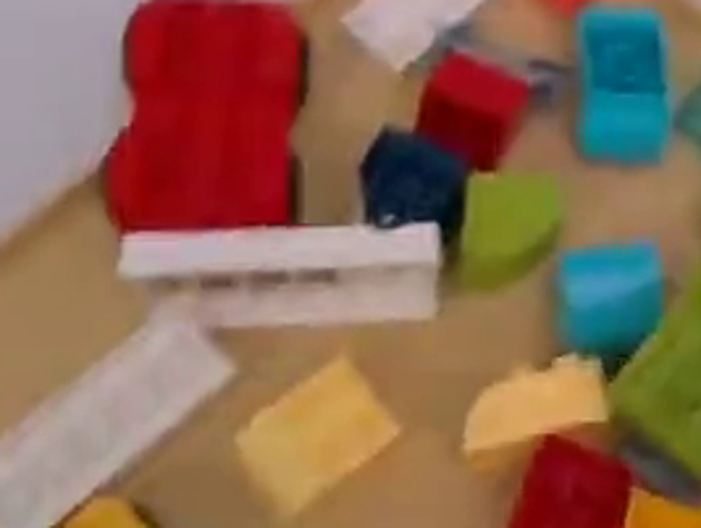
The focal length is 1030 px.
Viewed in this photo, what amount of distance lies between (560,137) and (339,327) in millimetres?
110

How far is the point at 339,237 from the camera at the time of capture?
32.6cm

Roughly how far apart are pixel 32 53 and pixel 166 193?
3.96 inches

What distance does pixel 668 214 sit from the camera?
370mm

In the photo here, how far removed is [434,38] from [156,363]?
0.156 metres

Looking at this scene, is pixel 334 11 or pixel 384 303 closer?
pixel 384 303

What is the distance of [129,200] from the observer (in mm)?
345

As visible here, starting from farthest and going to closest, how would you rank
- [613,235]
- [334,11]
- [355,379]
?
[334,11] > [613,235] > [355,379]

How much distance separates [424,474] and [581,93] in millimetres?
148

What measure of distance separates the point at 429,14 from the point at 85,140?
0.440ft

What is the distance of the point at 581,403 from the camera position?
1.021 feet

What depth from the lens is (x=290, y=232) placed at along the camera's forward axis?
0.328 metres

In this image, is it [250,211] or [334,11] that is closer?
[250,211]

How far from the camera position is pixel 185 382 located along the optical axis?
342 mm

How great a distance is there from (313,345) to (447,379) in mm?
47

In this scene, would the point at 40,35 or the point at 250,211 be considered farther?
the point at 40,35

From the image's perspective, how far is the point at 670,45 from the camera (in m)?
0.394

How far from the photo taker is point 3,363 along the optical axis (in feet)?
1.166

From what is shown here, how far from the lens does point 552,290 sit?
0.360 meters

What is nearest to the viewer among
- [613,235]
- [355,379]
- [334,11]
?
[355,379]

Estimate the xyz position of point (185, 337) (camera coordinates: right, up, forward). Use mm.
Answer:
(-53, -24, 346)

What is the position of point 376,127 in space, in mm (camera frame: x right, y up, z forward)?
(11, 50, 385)

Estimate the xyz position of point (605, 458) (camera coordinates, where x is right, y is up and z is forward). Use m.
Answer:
(0.079, -0.061, 0.311)
